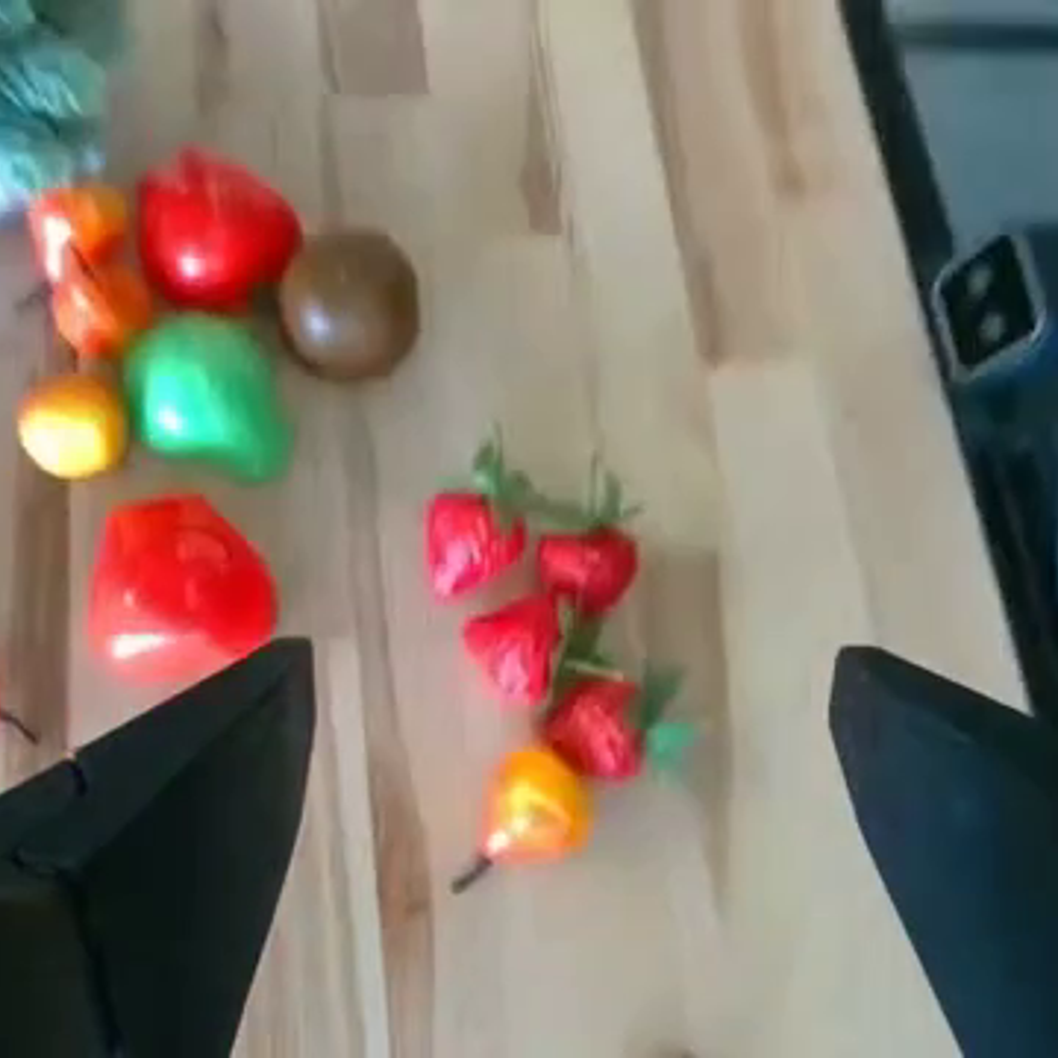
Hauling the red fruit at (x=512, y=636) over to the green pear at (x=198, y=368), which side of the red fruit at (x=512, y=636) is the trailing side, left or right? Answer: Right.
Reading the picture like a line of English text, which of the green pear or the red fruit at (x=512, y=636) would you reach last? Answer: The red fruit.
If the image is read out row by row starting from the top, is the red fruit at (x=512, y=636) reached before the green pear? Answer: No.
